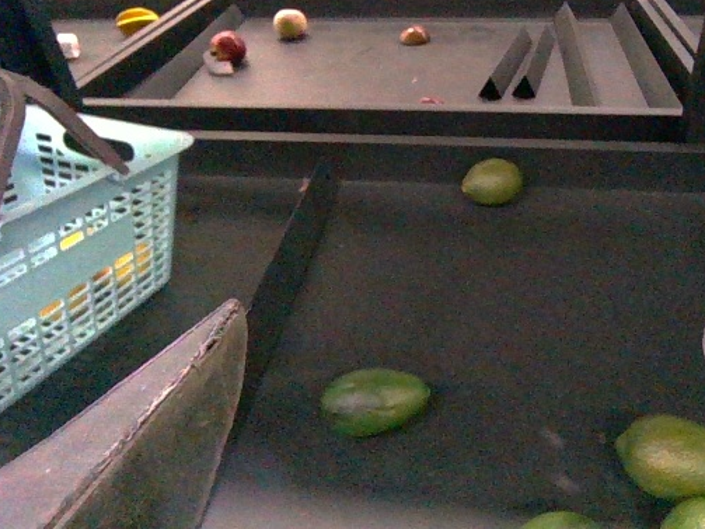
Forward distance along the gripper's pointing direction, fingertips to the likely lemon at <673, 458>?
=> Roughly 19.5 centimeters ahead of the tips.
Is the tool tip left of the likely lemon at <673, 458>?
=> Yes.
